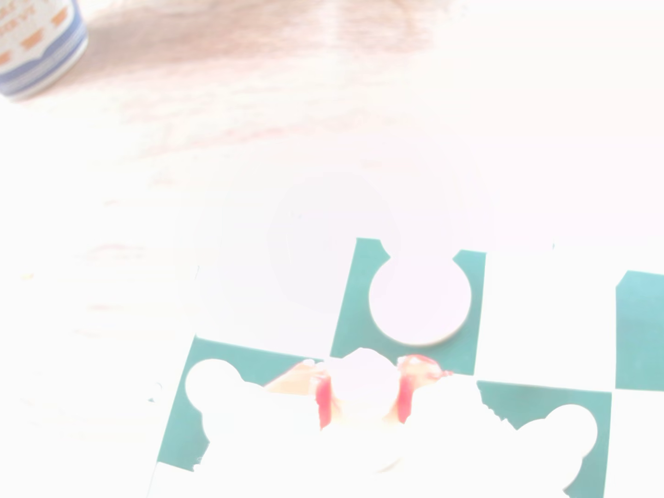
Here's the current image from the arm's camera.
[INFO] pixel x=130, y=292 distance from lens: 0.16 m
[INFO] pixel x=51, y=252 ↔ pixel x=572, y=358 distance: 0.17 m
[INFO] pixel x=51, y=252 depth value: 0.18 m
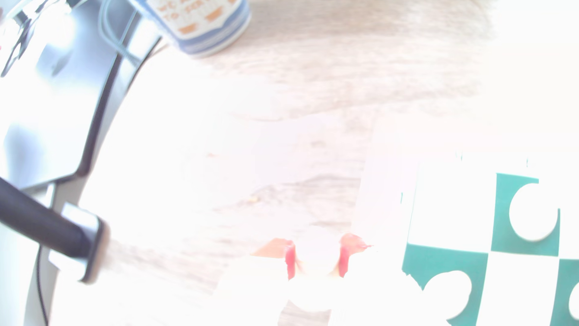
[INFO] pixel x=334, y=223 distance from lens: 0.16 m
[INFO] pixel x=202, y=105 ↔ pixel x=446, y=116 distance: 0.14 m
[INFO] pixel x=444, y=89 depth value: 0.18 m
